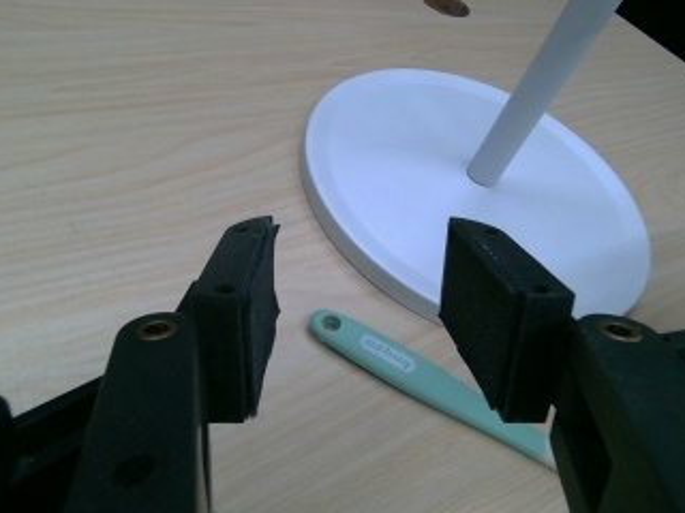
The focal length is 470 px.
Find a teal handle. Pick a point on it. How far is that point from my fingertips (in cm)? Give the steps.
Where the fingertips would meet: pixel (370, 265), depth ≈ 11.2 cm
Teal handle: pixel (362, 345), depth ≈ 18.9 cm
Forward = object depth − fingertip depth = 18.9 − 11.2 = 7.7 cm
Right of the fingertips ≈ 0.4 cm
Down from the fingertips ≈ 3.4 cm
Total distance = √(forward² + right² + down²) = √(7.7² + 0.4² + 3.4²) = 8.4 cm
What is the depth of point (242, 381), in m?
0.082
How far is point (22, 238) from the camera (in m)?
0.193
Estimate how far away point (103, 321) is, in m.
0.180
